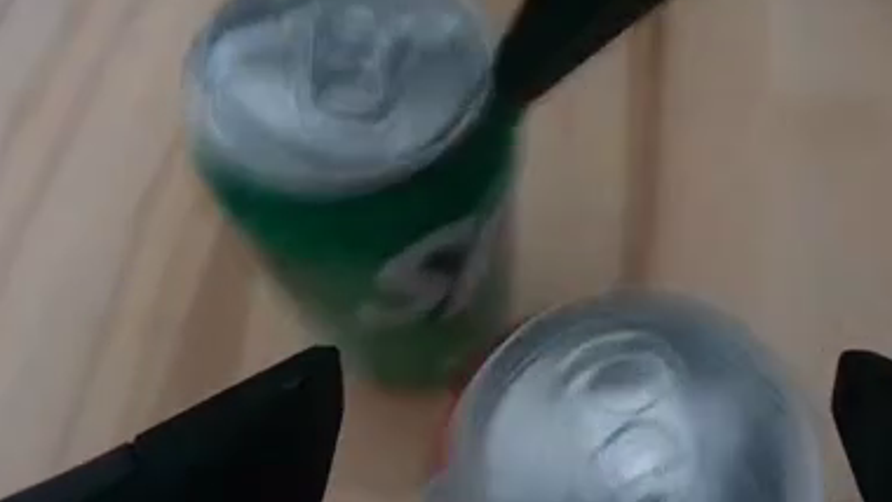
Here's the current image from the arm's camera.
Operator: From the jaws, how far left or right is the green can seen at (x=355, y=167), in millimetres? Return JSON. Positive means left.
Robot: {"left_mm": 40}
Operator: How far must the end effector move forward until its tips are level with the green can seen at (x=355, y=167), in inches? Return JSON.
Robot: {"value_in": 1.3}
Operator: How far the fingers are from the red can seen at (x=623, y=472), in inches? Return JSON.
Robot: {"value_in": 0.5}
